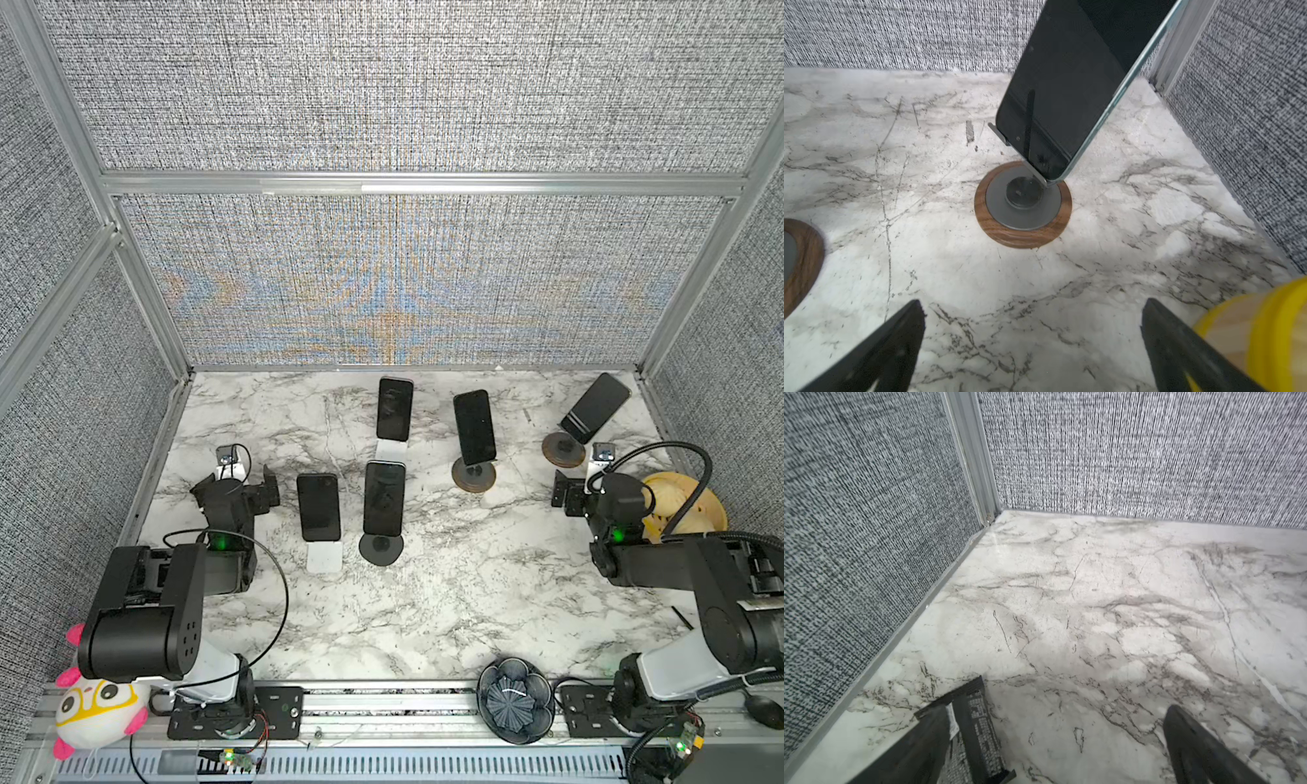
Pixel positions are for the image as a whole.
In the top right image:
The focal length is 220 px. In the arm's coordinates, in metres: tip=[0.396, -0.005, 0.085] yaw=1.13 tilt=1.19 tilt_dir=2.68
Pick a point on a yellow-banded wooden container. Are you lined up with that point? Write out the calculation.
Yellow-banded wooden container: at (1287, 339)
Spot straight below the gripper: (1024, 342)
Gap right in the image ≈ 0.118 m
Gap up in the image ≈ -0.007 m
Image right, in the arm's axes = (cos(yaw), sin(yaw)) = (cos(1.13), sin(1.13)) = (0.427, 0.904)
Image up, in the arm's axes = (-sin(yaw), cos(yaw)) = (-0.904, 0.427)
Move = gap right × image right + gap up × image up = 0.118 × (0.427, 0.904) + (-0.007) × (-0.904, 0.427) = (0.057, 0.104) m
Goal = tip + move = (0.396, -0.005) + (0.057, 0.104) = (0.453, 0.099) m
Length of the move = √(0.057² + 0.104²) = 0.119 m
Lined up (within 0.02 m)? 0.119 ≥ 0.02, so no
